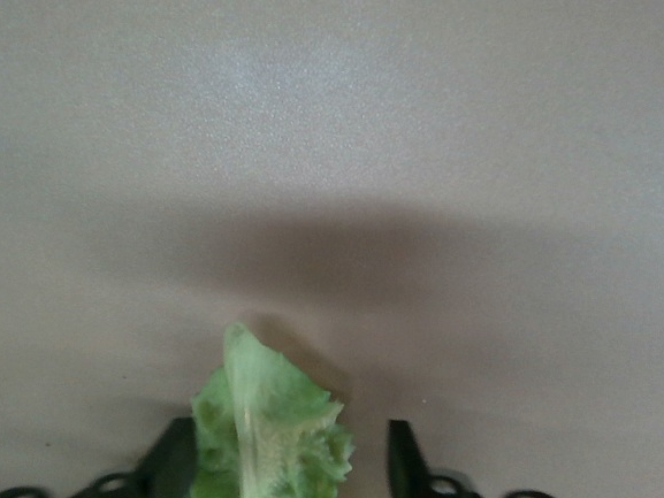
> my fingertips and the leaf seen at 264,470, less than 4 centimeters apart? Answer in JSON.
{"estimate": true}
